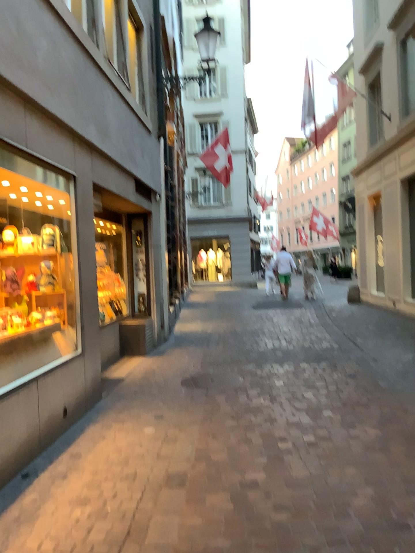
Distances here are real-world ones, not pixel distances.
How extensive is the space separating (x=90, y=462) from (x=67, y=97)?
114 inches

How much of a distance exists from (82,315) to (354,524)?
9.55ft

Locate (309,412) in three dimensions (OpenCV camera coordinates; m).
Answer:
(0.88, 1.22, 3.96)

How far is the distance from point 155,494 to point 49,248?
93.7 inches

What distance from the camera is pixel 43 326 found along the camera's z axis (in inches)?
148

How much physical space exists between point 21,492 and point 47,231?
2204 mm

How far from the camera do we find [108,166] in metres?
4.90

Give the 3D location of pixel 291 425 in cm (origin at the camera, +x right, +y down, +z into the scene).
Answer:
(68, 123, 366)

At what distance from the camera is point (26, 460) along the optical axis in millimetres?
3078

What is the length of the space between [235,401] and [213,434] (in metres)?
0.86

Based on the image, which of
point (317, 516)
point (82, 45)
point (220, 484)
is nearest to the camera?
point (317, 516)

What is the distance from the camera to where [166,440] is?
3.48 meters

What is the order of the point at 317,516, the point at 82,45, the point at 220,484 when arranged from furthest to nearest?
the point at 82,45 > the point at 220,484 > the point at 317,516

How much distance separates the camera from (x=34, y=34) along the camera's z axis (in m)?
3.45

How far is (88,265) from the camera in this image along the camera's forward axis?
175 inches

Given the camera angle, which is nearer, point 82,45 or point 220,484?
point 220,484

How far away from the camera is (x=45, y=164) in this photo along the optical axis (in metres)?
3.80

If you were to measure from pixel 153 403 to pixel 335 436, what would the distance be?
1755 millimetres

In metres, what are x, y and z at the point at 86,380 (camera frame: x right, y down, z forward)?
(-1.12, 1.02, 4.27)

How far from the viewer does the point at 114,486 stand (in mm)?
2748

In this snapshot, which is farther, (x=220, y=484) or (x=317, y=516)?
(x=220, y=484)

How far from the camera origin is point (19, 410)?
3031 millimetres
